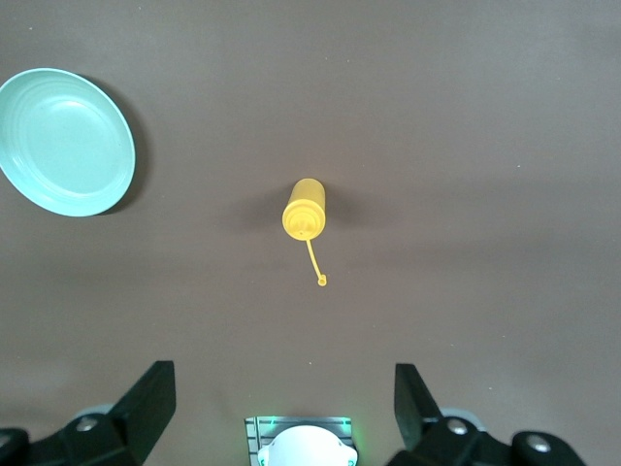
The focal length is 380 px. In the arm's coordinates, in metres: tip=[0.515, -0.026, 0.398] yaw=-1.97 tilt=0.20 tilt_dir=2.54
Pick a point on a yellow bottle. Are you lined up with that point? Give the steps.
Yellow bottle: at (305, 211)
Going straight down, the gripper lands at: (309, 217)
Gap right in the picture ≈ -0.005 m
Gap up in the picture ≈ 0.006 m
Picture right, in the arm's axes = (cos(yaw), sin(yaw)) = (cos(-1.97), sin(-1.97)) = (-0.389, -0.921)
Picture up, in the arm's axes = (-sin(yaw), cos(yaw)) = (0.921, -0.389)
Move = gap right × picture right + gap up × picture up = -0.005 × (-0.389, -0.921) + 0.006 × (0.921, -0.389) = (0.007, 0.002) m
Target = tip + move = (0.515, -0.026) + (0.007, 0.002) = (0.522, -0.024) m
Length of the move = √(0.007² + 0.002²) = 0.007 m
Lined up (within 0.02 m)? 0.007 < 0.02, so yes
